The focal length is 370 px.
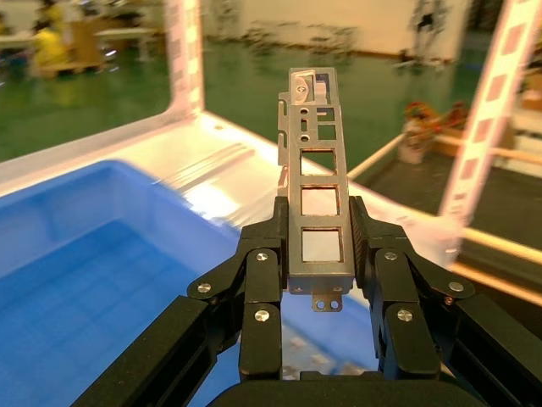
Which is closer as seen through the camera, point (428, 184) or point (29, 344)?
point (29, 344)

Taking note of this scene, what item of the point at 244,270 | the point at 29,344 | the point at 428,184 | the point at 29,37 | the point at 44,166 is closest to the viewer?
the point at 244,270

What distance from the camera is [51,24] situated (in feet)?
13.138

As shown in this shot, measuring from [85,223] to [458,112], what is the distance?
6.023ft

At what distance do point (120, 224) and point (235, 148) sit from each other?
0.786 ft

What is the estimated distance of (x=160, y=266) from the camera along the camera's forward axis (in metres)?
0.392

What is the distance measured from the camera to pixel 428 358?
0.081 metres

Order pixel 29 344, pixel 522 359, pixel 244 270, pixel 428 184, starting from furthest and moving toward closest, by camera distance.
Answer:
pixel 428 184
pixel 29 344
pixel 244 270
pixel 522 359

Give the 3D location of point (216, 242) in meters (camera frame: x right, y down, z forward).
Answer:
(-0.052, 0.038, 0.358)

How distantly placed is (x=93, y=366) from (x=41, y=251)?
0.495 feet

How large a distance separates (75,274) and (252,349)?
34.1 centimetres

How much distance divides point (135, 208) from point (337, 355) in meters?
0.268

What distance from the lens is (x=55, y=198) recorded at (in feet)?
1.275

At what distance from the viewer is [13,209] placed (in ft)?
1.195

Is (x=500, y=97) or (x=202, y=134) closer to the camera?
(x=500, y=97)

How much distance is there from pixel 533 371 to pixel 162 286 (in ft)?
1.121

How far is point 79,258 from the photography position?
38.6 cm

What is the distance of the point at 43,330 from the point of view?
321 mm

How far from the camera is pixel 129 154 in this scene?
560 mm

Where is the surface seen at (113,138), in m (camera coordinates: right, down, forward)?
(-0.238, -0.098, 0.577)

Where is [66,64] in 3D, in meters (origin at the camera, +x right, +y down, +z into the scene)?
(-2.194, -1.493, 4.126)

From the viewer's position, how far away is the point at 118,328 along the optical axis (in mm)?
330

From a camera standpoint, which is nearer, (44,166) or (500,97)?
(500,97)
